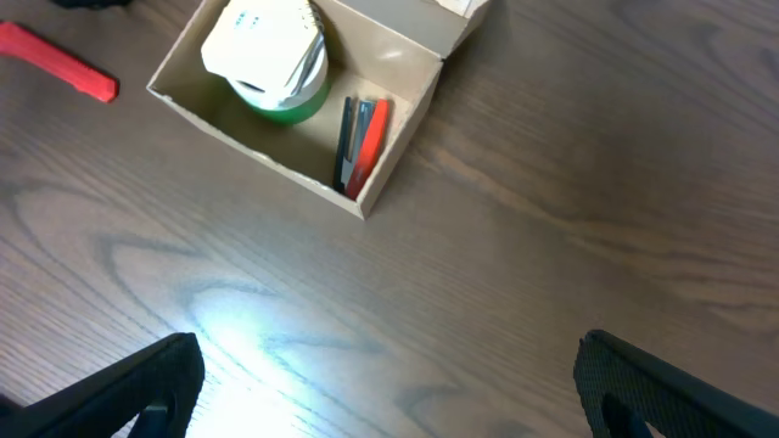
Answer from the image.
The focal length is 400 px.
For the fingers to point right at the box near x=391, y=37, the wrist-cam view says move up.
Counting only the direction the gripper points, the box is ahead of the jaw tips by two hundred eighty millimetres.
